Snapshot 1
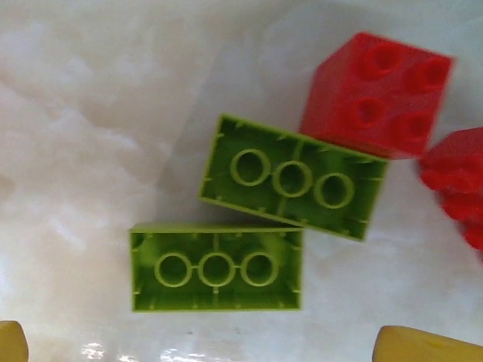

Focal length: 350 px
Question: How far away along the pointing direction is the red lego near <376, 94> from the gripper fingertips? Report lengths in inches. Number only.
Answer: 1.7

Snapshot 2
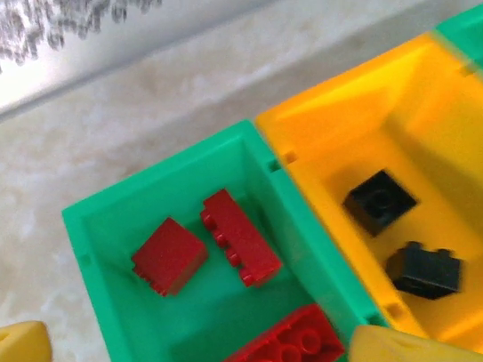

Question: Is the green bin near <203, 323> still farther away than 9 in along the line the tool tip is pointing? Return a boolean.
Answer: False

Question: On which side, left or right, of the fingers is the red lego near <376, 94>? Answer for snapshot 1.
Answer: right

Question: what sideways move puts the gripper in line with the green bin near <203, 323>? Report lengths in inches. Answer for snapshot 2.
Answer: right: 0.1

